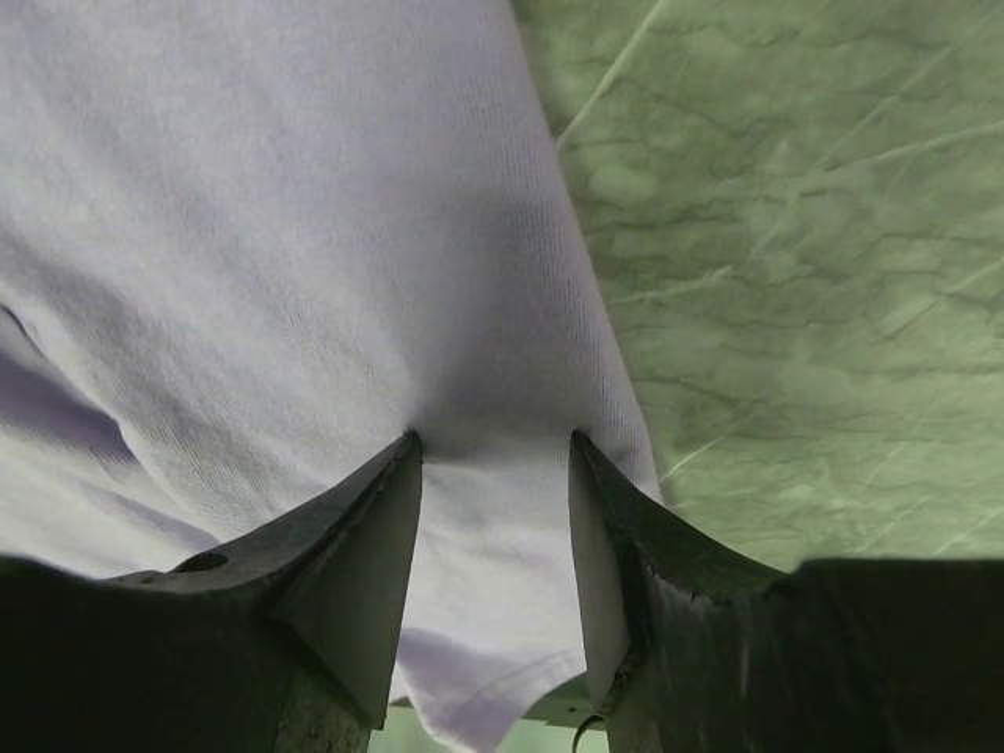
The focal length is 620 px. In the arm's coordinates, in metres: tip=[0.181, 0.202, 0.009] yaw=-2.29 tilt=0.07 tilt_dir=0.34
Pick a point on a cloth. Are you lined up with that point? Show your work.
Cloth: at (291, 239)
Where the gripper would land: (492, 449)
Offset right in the image ≈ -0.032 m
Offset up in the image ≈ 0.061 m
Image right, in the arm's axes = (cos(yaw), sin(yaw)) = (cos(-2.29), sin(-2.29)) = (-0.659, -0.752)
Image up, in the arm's axes = (-sin(yaw), cos(yaw)) = (0.752, -0.659)
Move = offset right * image right + offset up * image up = -0.032 * (-0.659, -0.752) + 0.061 * (0.752, -0.659) = (0.067, -0.016) m
Goal = tip + move = (0.181, 0.202) + (0.067, -0.016) = (0.248, 0.186) m
Distance to move = sqrt(0.067^2 + (-0.016)^2) = 0.069 m
Lined up (within 0.02 m)? 0.069 >= 0.02, so no
